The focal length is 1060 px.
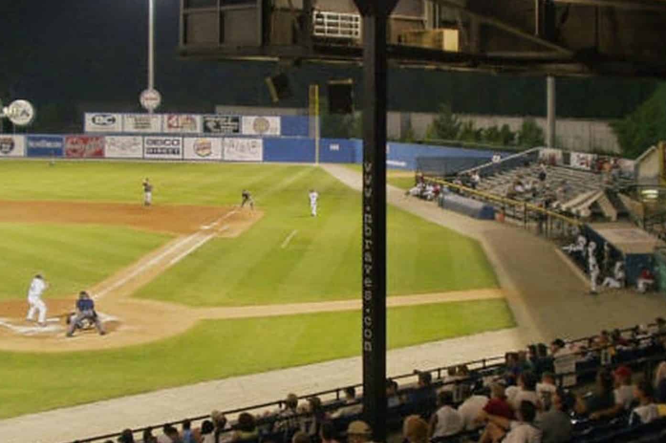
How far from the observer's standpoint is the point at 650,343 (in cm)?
1922

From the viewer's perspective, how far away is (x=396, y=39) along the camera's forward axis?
15.8m

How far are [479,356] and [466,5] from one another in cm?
1053

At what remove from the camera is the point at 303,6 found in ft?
45.9

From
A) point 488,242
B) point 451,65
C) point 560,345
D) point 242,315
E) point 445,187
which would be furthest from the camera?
point 445,187

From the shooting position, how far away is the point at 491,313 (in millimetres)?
29132

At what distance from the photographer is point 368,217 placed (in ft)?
41.0

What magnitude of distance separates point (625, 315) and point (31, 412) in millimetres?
16394

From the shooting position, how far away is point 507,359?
1814 centimetres

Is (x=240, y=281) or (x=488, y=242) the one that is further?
(x=488, y=242)

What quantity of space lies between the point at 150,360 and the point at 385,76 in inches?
511

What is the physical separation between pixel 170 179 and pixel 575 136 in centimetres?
2808

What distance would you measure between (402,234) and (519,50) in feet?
93.2

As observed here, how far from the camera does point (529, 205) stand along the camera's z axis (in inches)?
1872

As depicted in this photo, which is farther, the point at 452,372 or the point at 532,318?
the point at 532,318

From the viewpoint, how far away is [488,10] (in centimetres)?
1609

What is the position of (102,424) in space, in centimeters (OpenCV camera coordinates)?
(-406, 356, 1861)

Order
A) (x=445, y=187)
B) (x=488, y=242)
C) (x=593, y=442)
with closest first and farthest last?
(x=593, y=442)
(x=488, y=242)
(x=445, y=187)

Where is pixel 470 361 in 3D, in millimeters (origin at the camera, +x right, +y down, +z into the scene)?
(3081, 3129, 23722)

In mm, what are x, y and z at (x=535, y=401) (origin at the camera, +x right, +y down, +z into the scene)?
(2427, 2155, 12672)

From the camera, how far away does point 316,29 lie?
48.0ft

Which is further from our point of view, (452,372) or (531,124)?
(531,124)

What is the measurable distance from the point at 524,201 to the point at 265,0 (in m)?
37.9
